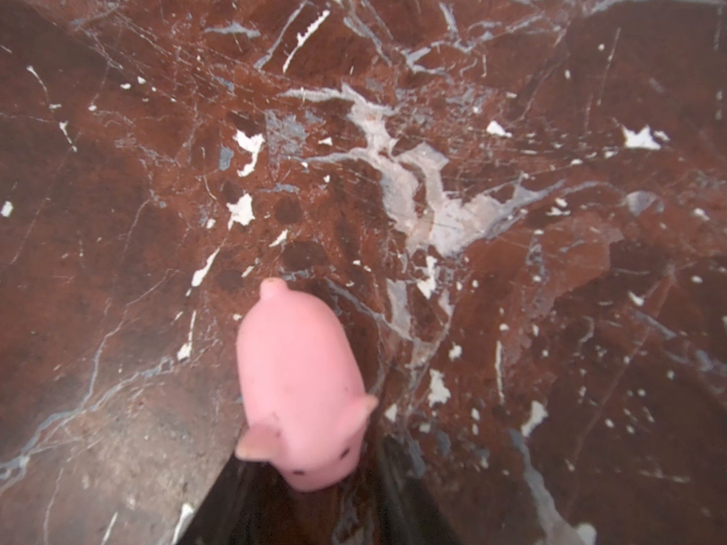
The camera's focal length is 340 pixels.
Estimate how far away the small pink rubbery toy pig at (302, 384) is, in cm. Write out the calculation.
Physical size ~ 3.0 cm
Opposite edges: (240, 384), (363, 385)
Size in pixels = sqrt((363 - 240)**2 + (385 - 384)**2) = 123 px
Depth = focal length * physical size / size in pixels = 340 * 3.0 / 123 = 8.3 cm
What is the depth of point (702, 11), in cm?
13.2
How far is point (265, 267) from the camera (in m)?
0.113
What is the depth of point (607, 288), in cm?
10.8
